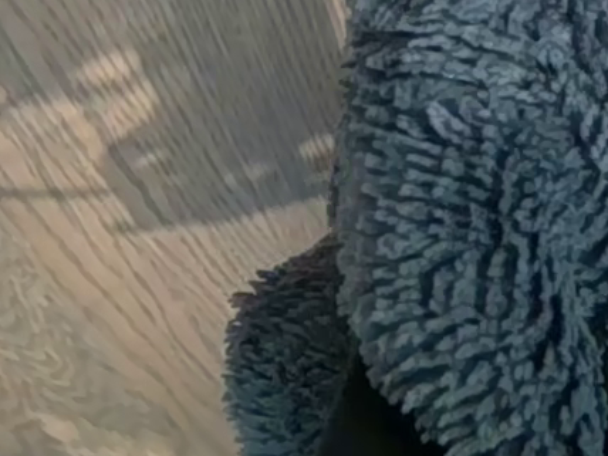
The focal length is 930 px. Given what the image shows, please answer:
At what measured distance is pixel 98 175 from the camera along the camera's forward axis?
551 mm

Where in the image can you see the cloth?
(502, 183)

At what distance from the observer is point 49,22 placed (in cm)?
48.4

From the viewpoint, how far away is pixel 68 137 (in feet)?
1.74

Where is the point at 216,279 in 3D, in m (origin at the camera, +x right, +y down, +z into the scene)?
(-0.054, 0.032, 0.626)

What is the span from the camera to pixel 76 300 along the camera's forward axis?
609 mm

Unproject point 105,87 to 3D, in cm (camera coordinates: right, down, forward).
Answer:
(-10.4, -7.7, 51.6)

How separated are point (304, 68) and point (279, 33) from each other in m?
0.03

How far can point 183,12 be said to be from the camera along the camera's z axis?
496 mm

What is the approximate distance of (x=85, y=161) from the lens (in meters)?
0.54

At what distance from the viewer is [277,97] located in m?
0.54

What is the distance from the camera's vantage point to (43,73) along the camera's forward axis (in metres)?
0.50
